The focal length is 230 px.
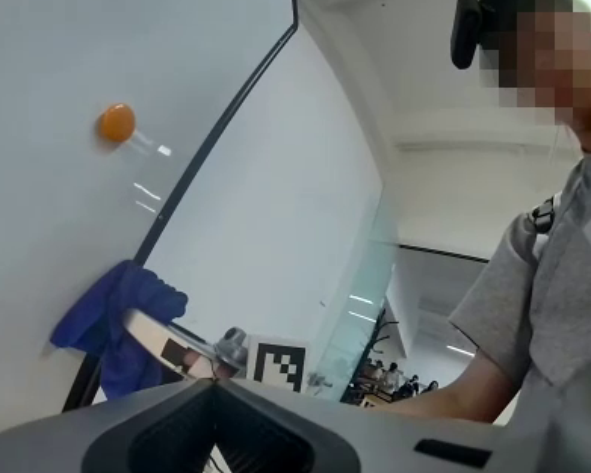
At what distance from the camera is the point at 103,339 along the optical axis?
149 millimetres

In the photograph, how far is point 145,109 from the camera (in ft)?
0.537

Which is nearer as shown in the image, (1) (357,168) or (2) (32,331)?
(2) (32,331)

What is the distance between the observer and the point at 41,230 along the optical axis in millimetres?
98

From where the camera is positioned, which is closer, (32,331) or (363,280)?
(32,331)

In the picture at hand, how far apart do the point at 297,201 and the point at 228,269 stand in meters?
0.445

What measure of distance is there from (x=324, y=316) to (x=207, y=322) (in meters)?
0.861

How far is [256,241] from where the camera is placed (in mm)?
851

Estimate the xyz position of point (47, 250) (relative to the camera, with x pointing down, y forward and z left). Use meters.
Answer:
(0.004, 0.105, 0.181)

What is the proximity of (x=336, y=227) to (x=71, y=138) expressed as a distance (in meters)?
1.307

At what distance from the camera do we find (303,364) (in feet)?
0.666

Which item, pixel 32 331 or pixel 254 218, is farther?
pixel 254 218

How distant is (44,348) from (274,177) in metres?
0.869

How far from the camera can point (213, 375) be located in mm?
172

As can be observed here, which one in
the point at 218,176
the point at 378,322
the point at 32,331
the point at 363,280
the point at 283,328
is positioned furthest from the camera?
the point at 378,322

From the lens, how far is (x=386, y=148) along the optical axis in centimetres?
243.8

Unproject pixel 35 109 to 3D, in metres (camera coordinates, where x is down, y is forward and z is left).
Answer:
(-0.089, 0.073, 0.148)

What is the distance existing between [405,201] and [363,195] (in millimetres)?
1035

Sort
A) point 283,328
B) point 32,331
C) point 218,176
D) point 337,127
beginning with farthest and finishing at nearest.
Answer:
point 337,127, point 283,328, point 218,176, point 32,331

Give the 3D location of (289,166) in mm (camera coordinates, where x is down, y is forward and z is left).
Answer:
(-291, 966, 18)

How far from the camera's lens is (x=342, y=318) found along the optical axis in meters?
1.477

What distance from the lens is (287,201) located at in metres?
0.977

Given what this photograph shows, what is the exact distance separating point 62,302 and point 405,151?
10.124 feet
